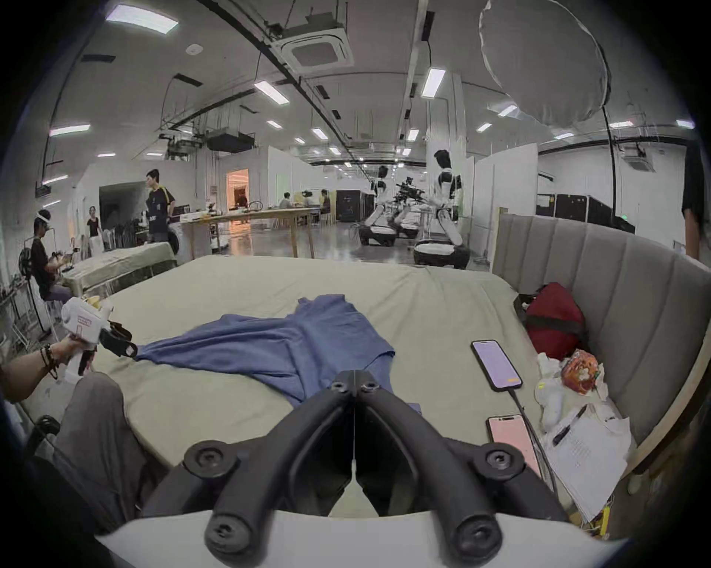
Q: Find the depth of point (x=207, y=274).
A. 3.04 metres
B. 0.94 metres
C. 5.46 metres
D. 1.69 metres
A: B. 0.94 metres
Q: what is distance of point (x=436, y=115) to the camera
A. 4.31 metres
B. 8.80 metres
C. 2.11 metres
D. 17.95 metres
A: A. 4.31 metres
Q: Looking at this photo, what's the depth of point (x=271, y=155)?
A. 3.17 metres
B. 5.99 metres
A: B. 5.99 metres
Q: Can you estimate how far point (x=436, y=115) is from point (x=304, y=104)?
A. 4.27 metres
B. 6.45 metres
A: A. 4.27 metres
